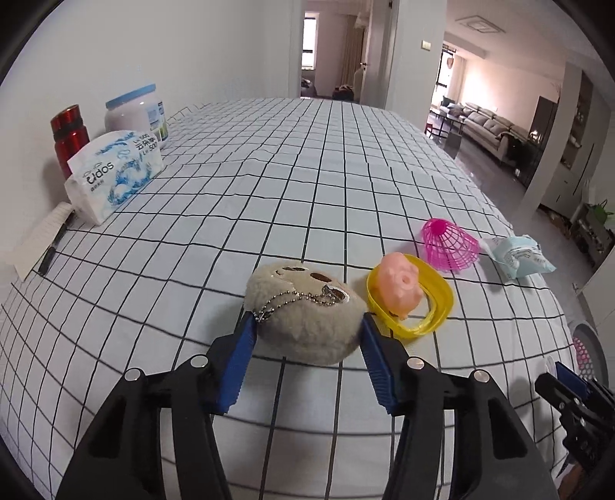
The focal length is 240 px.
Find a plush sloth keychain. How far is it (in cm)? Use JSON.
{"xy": [303, 309], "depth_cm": 11.4}
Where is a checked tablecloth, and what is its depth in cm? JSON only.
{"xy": [230, 215], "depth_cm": 25.3}
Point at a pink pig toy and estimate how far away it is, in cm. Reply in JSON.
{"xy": [398, 282], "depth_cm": 16.3}
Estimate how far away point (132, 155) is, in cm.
25.3
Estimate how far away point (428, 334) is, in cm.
16.6
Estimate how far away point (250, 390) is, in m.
0.13
